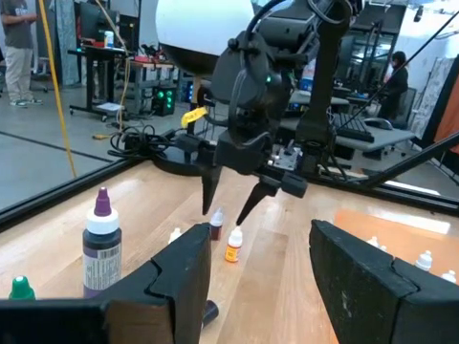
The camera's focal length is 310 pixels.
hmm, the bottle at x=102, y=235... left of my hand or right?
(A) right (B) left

B

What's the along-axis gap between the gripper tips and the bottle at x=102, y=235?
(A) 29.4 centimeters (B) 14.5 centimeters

B

